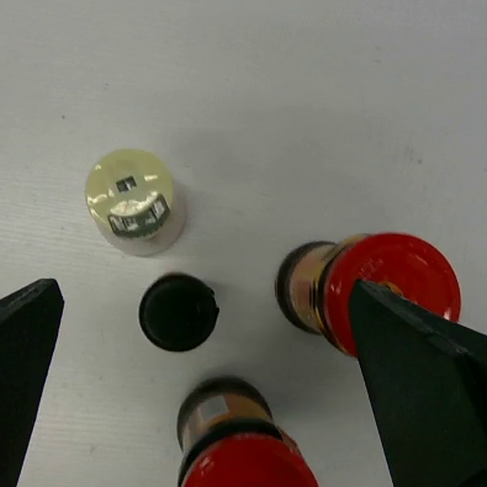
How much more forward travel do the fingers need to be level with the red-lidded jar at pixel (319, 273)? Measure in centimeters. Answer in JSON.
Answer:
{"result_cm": 5.9}
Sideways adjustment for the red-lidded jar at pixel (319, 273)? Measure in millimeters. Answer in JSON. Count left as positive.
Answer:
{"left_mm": -59}
